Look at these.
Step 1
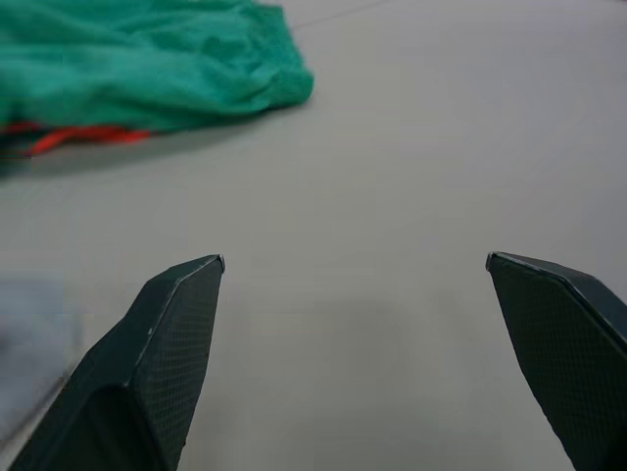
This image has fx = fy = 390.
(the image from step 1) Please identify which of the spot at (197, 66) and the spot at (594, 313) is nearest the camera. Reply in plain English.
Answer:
The spot at (594, 313), I think.
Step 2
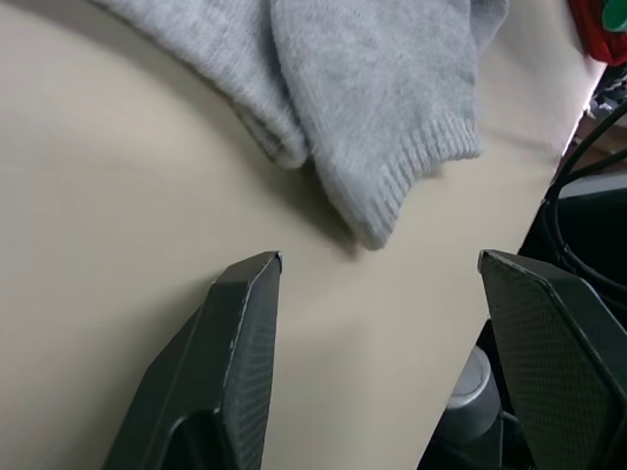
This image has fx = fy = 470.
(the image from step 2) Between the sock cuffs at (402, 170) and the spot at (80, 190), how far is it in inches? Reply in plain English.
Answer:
Straight line: 3.0 inches.
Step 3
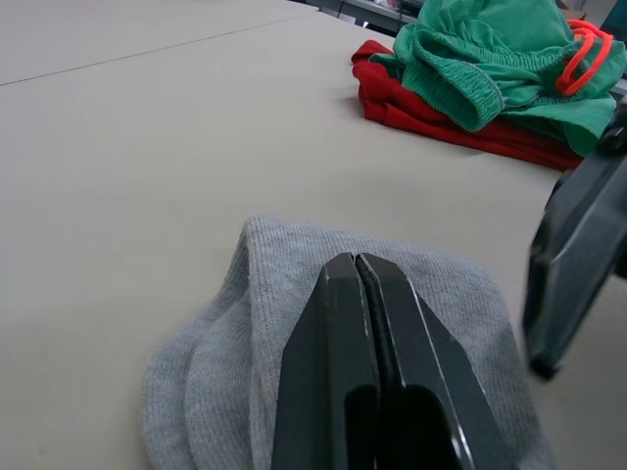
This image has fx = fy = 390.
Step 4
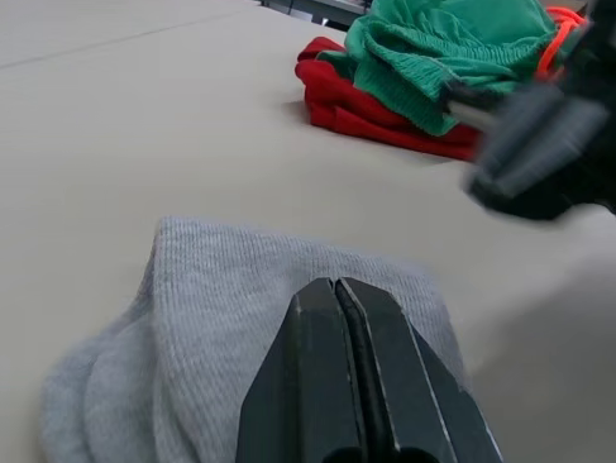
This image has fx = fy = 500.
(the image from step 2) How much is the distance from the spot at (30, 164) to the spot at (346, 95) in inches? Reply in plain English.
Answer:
2.6 inches
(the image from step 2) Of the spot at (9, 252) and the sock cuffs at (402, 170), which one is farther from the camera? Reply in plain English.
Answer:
The sock cuffs at (402, 170) is deeper.
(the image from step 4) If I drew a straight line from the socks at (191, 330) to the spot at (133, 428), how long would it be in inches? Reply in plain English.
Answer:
Roughly 0.8 inches.
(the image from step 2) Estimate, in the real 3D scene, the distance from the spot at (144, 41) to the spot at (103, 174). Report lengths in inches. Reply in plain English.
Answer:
approx 1.0 inches
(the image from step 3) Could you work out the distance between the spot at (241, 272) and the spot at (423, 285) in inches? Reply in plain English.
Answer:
2.2 inches
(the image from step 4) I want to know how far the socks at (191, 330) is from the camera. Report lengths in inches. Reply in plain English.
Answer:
Depth: 3.8 inches.
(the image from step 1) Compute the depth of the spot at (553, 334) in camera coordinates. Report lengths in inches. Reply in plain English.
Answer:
Estimated at 2.9 inches.
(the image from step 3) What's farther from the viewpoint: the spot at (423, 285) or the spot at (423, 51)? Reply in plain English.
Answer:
It's the spot at (423, 51).
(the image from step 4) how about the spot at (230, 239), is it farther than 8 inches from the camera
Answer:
No
